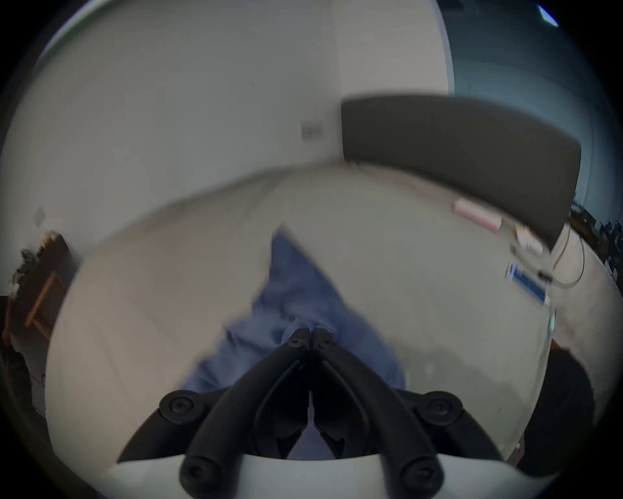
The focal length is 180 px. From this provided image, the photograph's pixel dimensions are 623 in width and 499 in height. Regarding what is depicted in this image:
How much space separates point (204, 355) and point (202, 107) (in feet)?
3.855

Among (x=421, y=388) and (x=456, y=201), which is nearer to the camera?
(x=421, y=388)

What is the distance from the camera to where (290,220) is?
0.519 metres

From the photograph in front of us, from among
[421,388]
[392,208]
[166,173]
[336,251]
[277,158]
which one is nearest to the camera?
[421,388]

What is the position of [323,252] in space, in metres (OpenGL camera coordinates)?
(0.025, -0.005, -0.395)

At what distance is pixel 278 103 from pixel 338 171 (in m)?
0.615

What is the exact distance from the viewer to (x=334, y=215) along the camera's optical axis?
1.707ft

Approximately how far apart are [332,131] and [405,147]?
596 mm

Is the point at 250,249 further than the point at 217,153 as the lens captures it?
No

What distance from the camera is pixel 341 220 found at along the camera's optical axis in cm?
49.7

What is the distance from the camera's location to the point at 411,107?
2.221 feet

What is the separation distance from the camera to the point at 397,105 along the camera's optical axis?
740mm

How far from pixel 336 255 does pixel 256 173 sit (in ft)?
2.944

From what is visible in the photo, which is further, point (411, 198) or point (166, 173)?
point (166, 173)

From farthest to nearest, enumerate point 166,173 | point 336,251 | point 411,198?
1. point 166,173
2. point 411,198
3. point 336,251

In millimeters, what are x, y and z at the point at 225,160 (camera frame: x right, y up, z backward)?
(-529, 551, -964)

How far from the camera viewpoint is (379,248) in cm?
39.0

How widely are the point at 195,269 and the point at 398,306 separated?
0.431 m

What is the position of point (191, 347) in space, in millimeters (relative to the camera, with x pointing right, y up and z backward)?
(-193, -156, -230)

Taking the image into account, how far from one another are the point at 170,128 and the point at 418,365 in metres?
1.343

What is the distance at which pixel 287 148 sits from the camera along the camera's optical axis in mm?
1125

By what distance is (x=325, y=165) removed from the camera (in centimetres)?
104.8

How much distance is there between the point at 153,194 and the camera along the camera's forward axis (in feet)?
2.660
